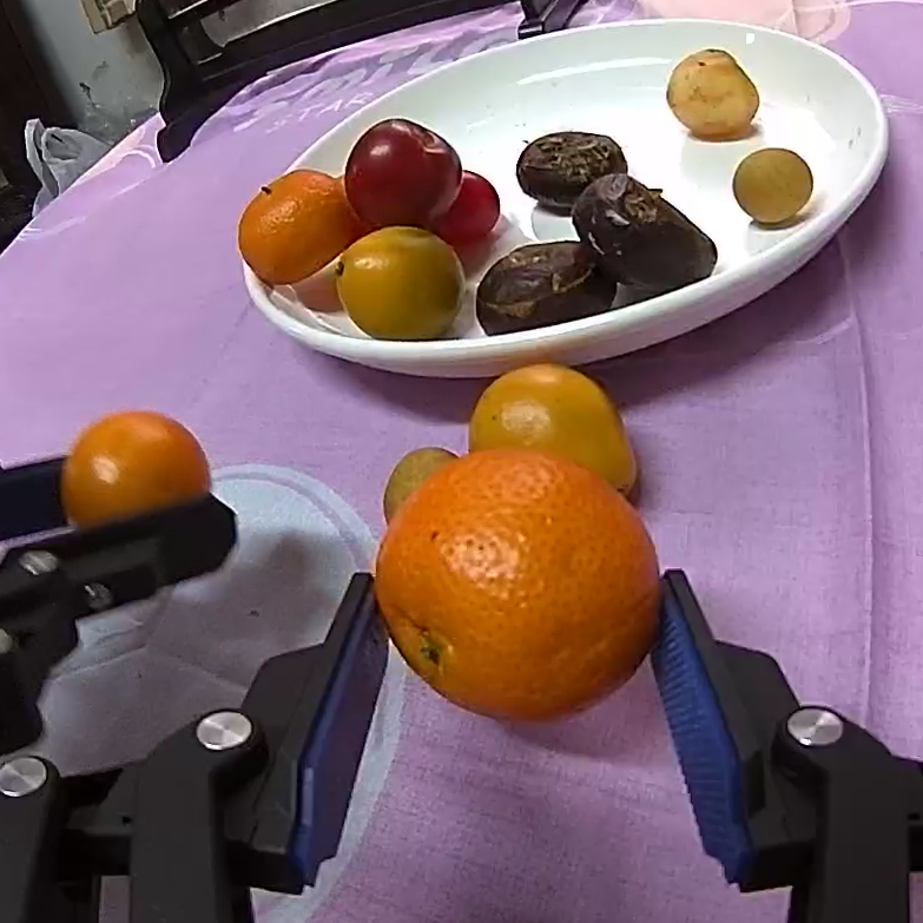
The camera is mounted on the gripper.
Prompt: The small orange fruit located at (x=516, y=572) width? A rough figure will do. Say it as you would aloud.
Response: four centimetres

Prompt: The small orange fruit located at (x=516, y=572) is how far from the white oval plate located at (x=594, y=77)? A rough figure will do. Say it as you would aloud.
Response: thirty-one centimetres

